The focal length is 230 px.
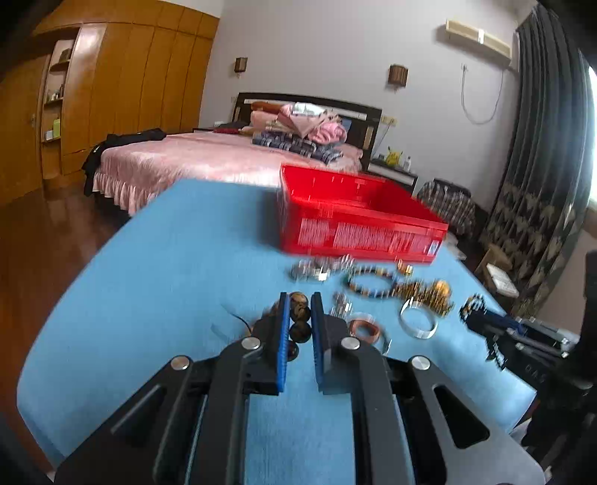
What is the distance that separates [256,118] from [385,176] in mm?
1261

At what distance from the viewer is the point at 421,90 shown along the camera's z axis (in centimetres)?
176.0

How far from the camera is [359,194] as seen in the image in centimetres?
48.8

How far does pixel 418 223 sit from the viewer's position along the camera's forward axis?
27.8 centimetres

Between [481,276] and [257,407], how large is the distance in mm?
1918

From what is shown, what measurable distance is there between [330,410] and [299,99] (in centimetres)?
289.1

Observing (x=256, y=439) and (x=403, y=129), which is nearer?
(x=256, y=439)

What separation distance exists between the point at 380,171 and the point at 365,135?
0.532 meters

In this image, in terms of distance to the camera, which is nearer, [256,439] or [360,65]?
[256,439]

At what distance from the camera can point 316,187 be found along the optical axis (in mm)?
467

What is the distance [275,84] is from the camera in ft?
7.895

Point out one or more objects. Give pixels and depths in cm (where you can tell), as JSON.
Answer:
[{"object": "brown bead bracelet", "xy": [299, 323]}, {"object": "blue table", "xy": [168, 269], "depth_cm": 21.3}]

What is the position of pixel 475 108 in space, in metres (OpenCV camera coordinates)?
(1.825, -1.430, 1.541)

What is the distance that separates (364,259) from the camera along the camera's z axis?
0.296 metres

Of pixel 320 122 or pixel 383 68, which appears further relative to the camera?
pixel 383 68

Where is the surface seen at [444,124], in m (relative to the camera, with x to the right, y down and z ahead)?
(1.500, -1.262, 1.796)

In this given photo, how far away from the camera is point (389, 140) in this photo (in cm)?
214.8

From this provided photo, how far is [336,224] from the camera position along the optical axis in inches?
10.39
